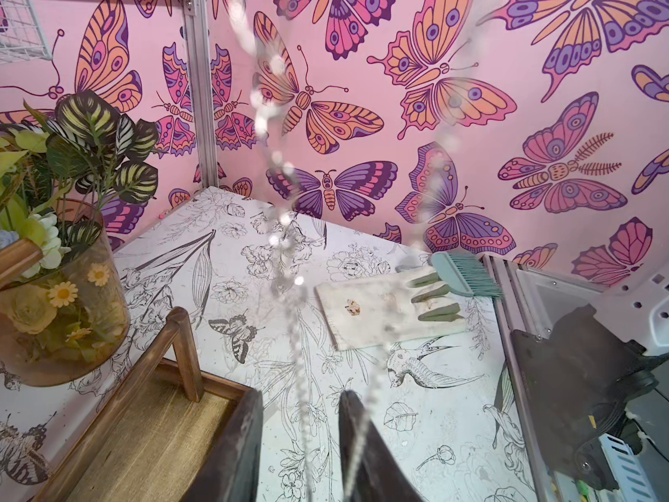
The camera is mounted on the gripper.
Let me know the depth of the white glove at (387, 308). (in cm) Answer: 51.2 centimeters
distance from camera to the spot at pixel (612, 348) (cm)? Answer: 34.6 centimeters
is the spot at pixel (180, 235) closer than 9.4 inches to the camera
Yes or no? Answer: no
